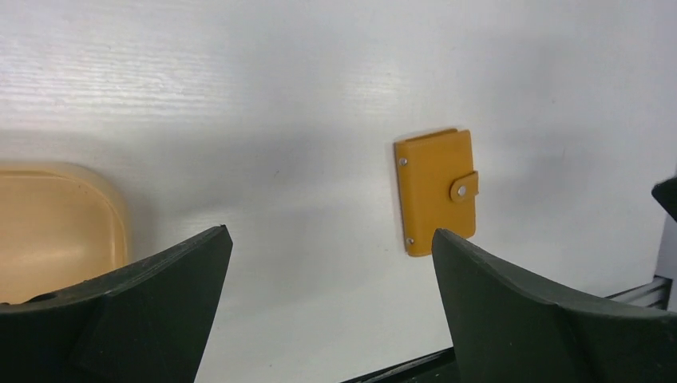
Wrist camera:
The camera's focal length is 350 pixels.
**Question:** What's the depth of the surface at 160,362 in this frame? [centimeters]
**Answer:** 9.4 cm

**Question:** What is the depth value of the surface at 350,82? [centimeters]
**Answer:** 26.7 cm

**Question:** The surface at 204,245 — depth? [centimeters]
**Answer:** 12.2 cm

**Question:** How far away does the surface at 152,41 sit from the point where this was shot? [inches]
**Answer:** 8.0 in

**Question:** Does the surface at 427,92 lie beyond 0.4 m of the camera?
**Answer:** nope

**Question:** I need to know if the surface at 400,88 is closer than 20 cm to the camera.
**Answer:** nope

